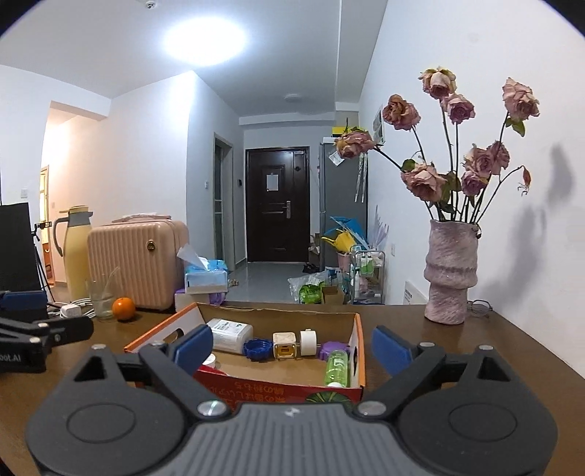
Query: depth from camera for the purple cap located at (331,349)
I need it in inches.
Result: ~17.3 in
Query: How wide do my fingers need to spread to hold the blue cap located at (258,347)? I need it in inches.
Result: ~2.0 in
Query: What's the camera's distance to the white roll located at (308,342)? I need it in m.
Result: ~0.440 m
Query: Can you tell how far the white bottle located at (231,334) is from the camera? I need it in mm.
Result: ~452 mm
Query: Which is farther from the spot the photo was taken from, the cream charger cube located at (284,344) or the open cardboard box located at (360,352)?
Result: The cream charger cube
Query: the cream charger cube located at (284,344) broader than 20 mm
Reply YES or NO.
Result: YES
